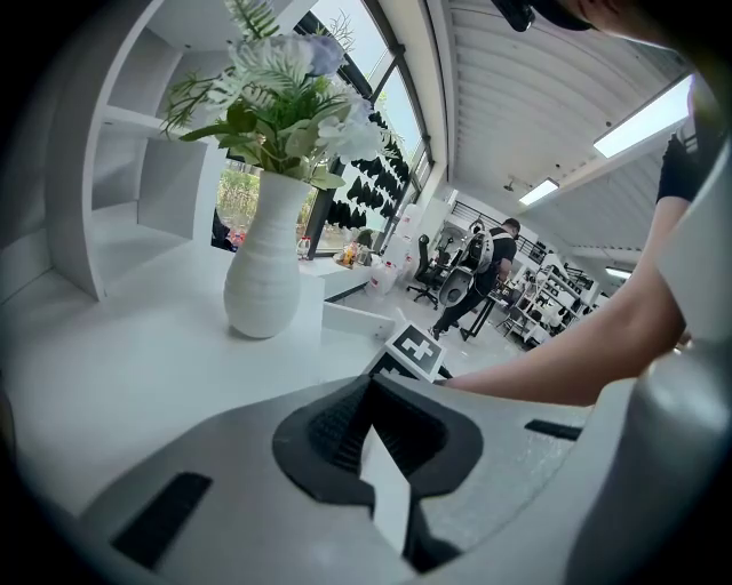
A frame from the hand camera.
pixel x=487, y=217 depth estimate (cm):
378.4
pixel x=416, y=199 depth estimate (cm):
341.4
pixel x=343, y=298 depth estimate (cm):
204.1
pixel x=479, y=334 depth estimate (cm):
298.1
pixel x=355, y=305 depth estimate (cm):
202.6
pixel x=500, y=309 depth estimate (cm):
381.8
